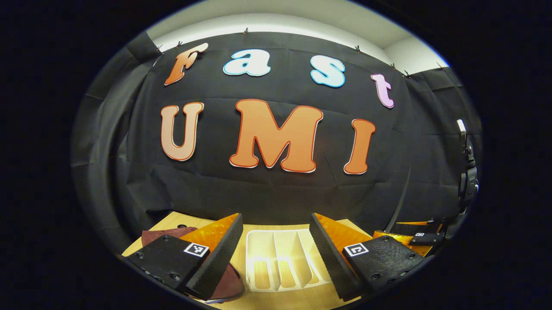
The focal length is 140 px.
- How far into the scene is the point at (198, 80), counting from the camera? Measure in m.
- Approximately 0.500 metres.
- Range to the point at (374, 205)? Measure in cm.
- It's 71.9 centimetres away.
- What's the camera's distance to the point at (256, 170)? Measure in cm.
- 59.5 centimetres from the camera.
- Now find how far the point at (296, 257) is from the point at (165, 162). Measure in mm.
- Roughly 796 millimetres.
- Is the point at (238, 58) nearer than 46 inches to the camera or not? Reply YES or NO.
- YES.
